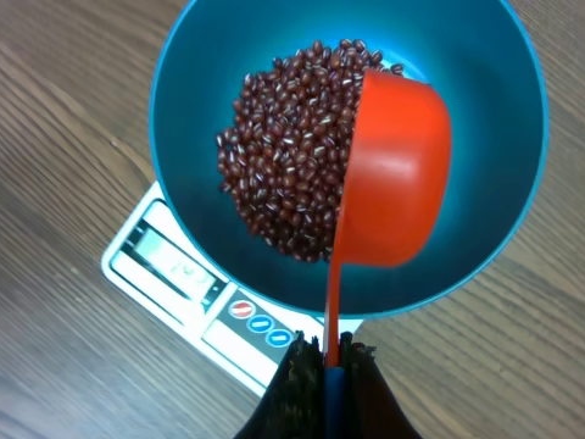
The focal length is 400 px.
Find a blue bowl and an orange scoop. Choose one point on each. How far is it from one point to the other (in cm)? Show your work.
Blue bowl: pixel (458, 42), depth ≈ 19.7 cm
Orange scoop: pixel (401, 140), depth ≈ 10.3 cm
Offset in the image plane ≈ 8.1 cm
Depth offset = 19.7 - 10.3 = 9.4 cm
Straight-line distance = √(offset in the image plane² + depth offset²) = √(8.1² + 9.4²) = 12.4 cm
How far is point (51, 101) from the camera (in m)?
0.262
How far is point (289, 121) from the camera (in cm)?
20.8
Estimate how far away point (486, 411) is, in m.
0.263
